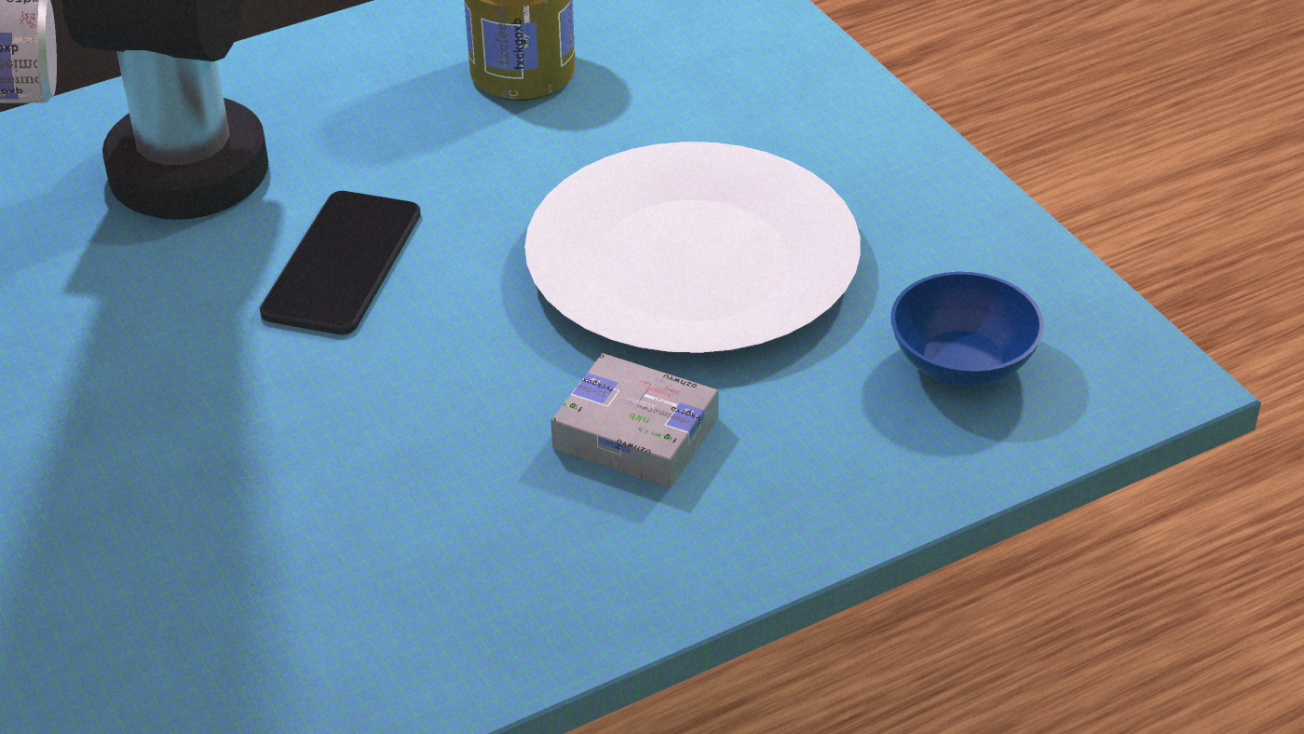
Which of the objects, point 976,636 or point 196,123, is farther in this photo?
point 976,636

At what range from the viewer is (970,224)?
5.524 feet

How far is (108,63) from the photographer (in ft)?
6.729

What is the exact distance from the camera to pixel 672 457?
1.464 meters

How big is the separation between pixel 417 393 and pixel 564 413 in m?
0.120

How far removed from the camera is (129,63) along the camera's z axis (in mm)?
1641

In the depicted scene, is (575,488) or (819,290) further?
(819,290)

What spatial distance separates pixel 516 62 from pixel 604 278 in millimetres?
241

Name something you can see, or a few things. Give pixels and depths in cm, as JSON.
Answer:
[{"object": "box", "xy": [635, 419], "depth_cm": 149.0}, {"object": "phone", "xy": [341, 263], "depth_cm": 164.7}]

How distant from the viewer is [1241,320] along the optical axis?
8.750 feet

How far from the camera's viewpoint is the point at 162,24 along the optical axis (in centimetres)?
159.3

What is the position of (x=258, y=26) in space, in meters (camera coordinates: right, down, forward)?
(-0.372, -0.322, 2.108)

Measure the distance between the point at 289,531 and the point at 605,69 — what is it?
562 mm

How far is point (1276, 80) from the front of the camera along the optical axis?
3036 millimetres

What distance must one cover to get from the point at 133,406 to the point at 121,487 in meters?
0.080

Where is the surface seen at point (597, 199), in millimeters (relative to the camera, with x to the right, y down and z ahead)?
(-41, -127, 1694)

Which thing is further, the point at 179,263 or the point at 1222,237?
the point at 1222,237

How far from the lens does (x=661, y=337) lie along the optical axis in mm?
1570
